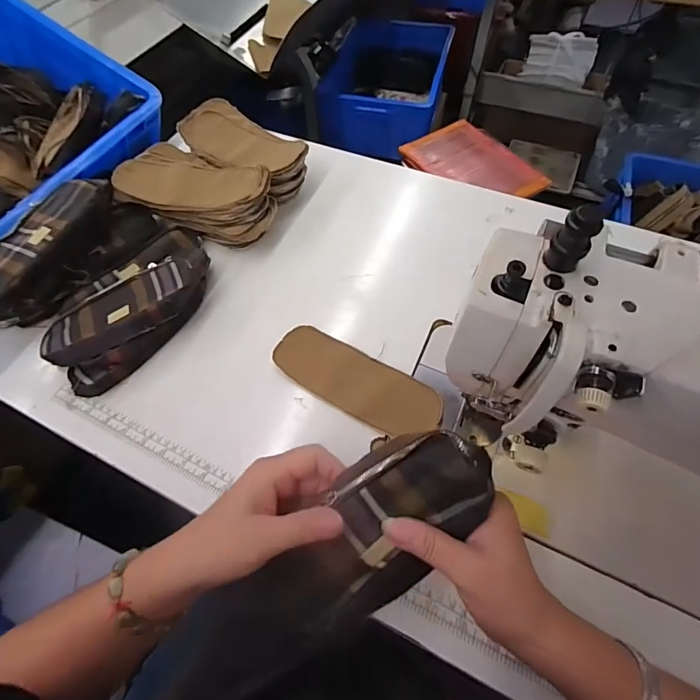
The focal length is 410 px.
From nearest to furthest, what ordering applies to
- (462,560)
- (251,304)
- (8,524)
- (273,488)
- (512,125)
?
(462,560), (273,488), (251,304), (8,524), (512,125)

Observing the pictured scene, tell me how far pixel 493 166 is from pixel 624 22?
2.317 feet

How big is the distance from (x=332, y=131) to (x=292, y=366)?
1.072m

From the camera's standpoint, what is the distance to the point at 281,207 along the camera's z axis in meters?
0.564

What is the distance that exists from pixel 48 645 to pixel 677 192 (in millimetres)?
1420

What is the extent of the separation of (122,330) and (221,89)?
1.103m

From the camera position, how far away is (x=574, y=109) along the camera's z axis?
143.3 cm

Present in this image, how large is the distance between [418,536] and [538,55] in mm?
1867

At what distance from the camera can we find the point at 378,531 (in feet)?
0.967

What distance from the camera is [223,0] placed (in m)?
0.923

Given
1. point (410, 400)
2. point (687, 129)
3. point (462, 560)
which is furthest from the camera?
point (687, 129)

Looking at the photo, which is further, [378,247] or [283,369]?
[378,247]

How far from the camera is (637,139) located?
123.0cm

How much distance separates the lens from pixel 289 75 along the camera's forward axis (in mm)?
1157

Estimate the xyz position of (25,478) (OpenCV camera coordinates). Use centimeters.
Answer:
(-64.0, 24.6, 82.1)

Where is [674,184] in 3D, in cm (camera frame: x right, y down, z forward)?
(84.7, -44.2, 107.3)

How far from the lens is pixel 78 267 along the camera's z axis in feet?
1.566

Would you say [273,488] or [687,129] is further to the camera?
[687,129]

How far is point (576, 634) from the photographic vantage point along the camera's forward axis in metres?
0.283

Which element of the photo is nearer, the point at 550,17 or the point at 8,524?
the point at 8,524

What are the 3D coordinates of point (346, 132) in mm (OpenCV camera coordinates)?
(-14, -696, 1251)

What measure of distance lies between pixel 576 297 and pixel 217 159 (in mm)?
521

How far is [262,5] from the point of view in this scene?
3.088 feet
